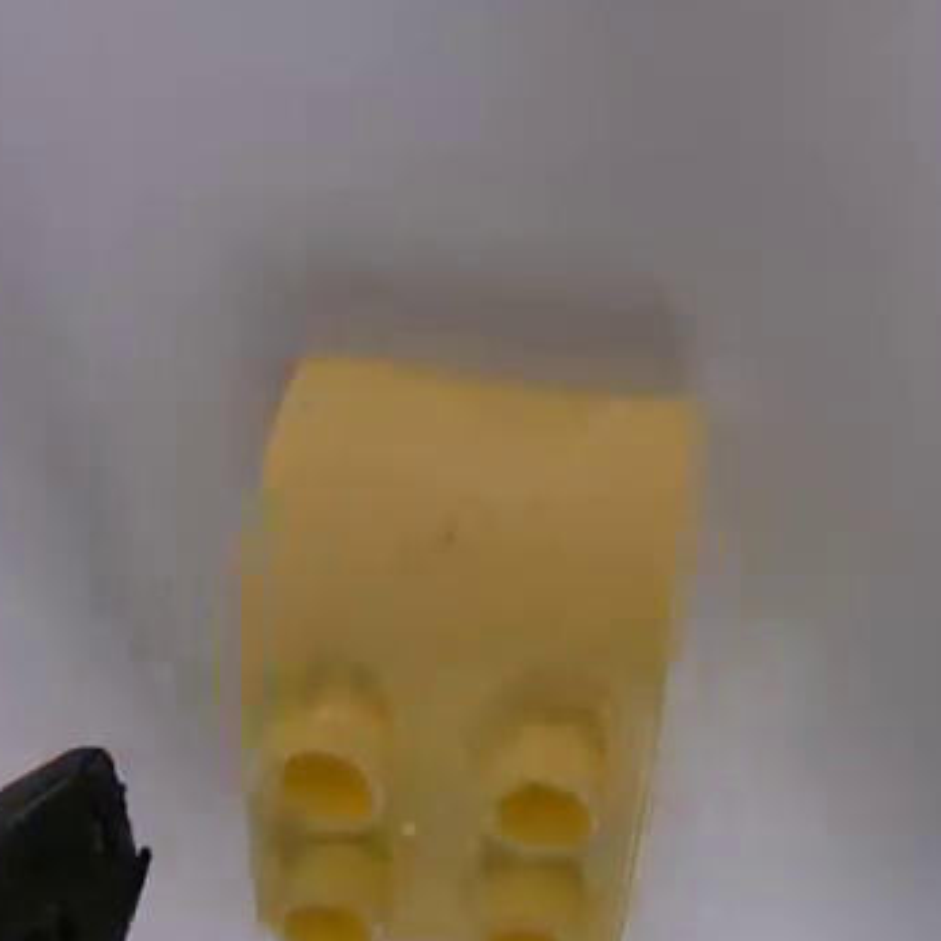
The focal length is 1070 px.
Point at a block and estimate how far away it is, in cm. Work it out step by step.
Position in the image: (462, 551)
Opposite edges: (242, 649), (662, 700)
Apparent size = sqrt((662 - 242)**2 + (700 - 649)**2) = 423 px
Physical size ~ 3.2 cm
Depth = focal length * physical size / apparent size = 1070 * 3.2 / 423 = 8.1 cm
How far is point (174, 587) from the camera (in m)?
0.10
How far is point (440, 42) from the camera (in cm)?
7.9
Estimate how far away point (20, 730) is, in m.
0.11
